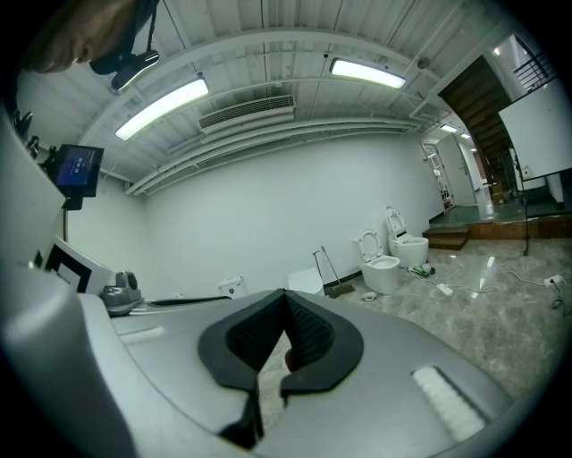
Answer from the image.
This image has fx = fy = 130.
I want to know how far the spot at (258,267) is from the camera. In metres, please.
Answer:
1.80
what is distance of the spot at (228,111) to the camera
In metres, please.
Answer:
1.40
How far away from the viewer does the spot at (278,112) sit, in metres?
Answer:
1.59
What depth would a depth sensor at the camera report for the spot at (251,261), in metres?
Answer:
1.79
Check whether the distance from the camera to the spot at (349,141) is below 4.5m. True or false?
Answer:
True
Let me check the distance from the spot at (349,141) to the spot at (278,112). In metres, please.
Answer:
1.27
